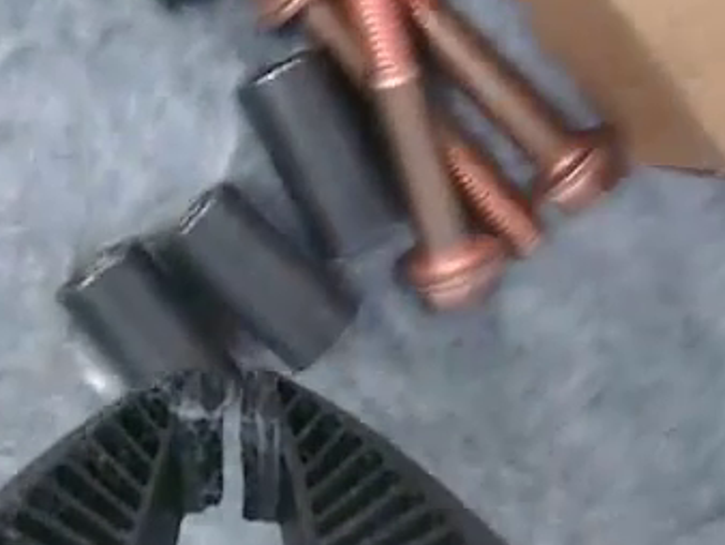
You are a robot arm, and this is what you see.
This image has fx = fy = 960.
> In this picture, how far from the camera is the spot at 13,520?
96 mm
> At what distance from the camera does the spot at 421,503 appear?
105 mm
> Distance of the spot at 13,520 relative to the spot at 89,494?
9 mm
